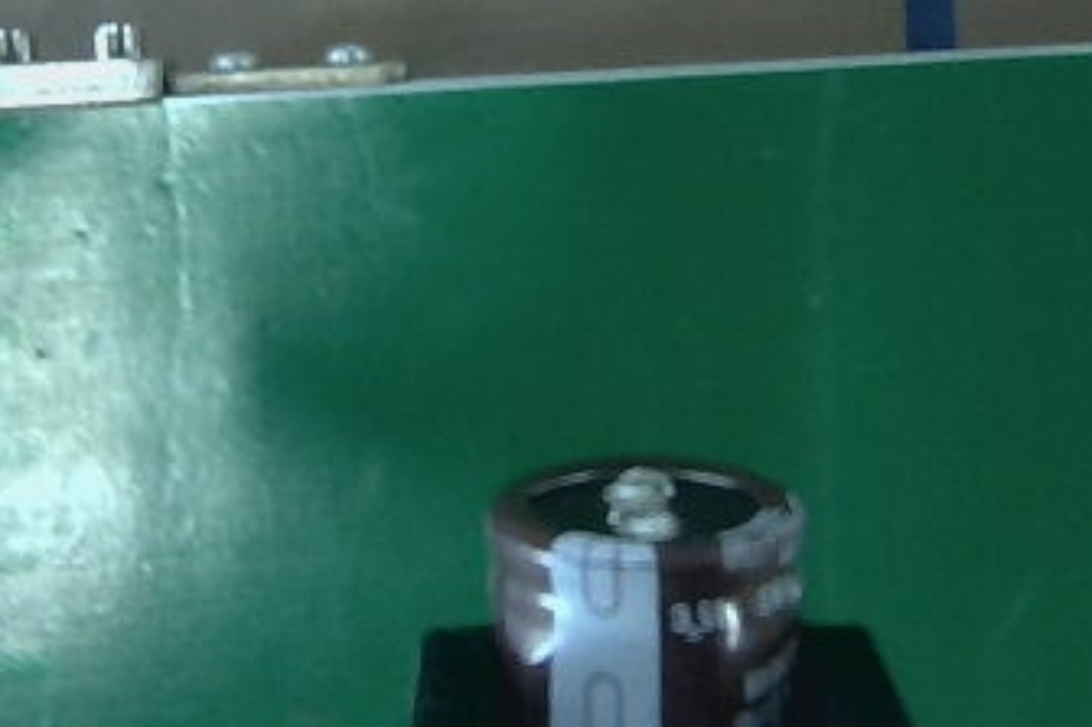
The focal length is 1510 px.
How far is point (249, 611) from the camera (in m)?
0.207
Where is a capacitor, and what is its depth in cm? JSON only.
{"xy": [640, 568], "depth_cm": 13.1}
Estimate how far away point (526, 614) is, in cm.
13.6
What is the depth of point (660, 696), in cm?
13.1
